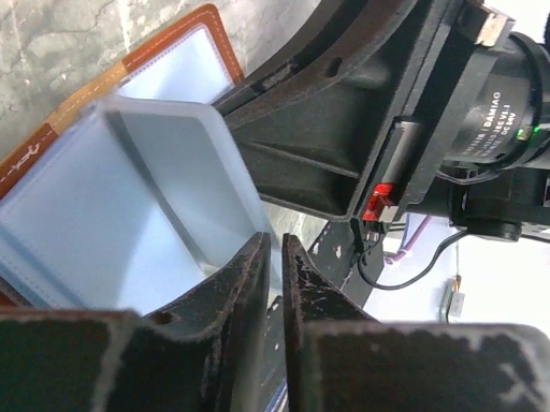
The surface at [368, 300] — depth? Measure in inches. About 16.9in from the camera.
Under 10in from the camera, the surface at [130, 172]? Yes.
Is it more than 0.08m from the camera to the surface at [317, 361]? No.
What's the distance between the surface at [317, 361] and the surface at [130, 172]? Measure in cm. About 14.9cm, straight-line.
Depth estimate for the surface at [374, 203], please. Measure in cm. Roughly 17.5cm from the viewpoint.
